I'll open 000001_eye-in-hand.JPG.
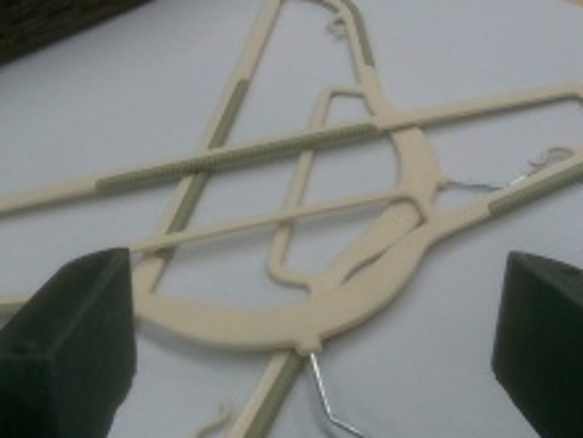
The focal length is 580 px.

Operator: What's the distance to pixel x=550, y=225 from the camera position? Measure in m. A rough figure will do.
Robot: 0.27
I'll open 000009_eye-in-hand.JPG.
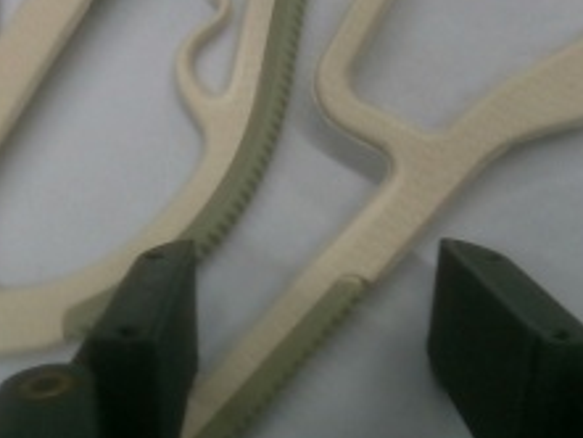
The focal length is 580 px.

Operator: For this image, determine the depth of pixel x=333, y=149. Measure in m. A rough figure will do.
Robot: 0.12
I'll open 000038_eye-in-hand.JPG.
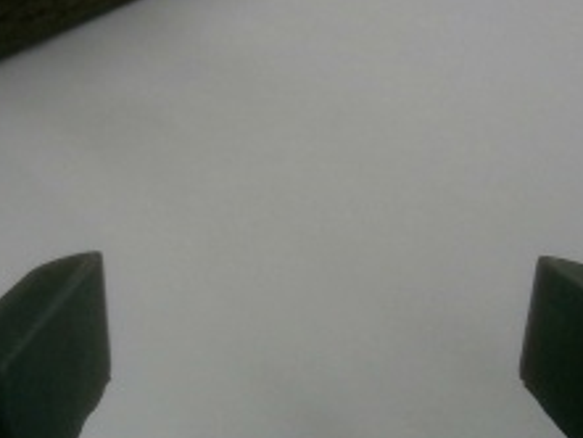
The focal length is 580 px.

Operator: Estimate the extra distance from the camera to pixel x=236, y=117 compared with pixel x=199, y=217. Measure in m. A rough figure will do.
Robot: 0.05
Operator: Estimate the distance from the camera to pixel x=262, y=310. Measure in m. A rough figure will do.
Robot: 0.23
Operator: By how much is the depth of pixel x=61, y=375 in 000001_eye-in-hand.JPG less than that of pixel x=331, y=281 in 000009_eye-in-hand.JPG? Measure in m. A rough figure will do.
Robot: 0.04
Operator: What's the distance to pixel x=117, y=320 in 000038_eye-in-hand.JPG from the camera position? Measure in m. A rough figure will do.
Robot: 0.22
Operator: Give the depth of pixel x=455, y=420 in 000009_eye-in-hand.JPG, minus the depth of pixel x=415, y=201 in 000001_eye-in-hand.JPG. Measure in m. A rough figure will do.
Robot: -0.17
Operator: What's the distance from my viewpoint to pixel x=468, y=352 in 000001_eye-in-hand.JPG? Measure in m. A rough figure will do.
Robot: 0.22
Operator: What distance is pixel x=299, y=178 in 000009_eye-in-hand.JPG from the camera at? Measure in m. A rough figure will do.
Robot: 0.12
